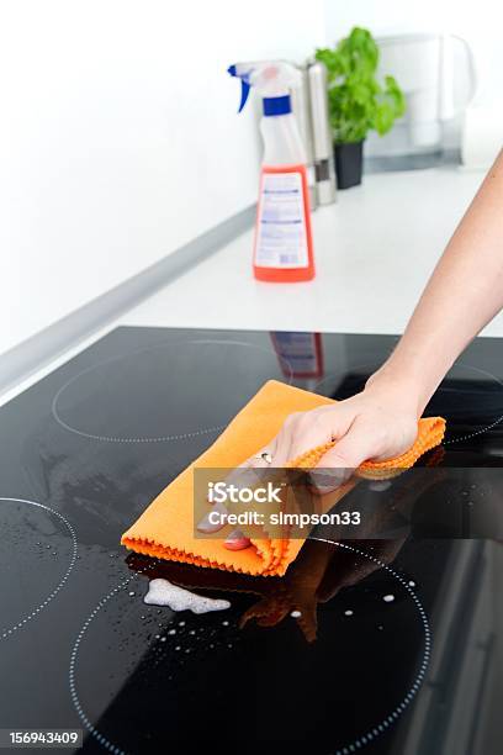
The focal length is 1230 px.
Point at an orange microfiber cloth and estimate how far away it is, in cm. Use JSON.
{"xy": [231, 452], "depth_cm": 107.8}
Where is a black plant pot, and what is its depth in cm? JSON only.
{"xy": [349, 164], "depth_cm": 202.6}
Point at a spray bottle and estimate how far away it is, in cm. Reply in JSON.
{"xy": [280, 177], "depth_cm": 148.7}
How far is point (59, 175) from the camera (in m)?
1.37
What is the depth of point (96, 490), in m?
1.08
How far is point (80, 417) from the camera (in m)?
1.22
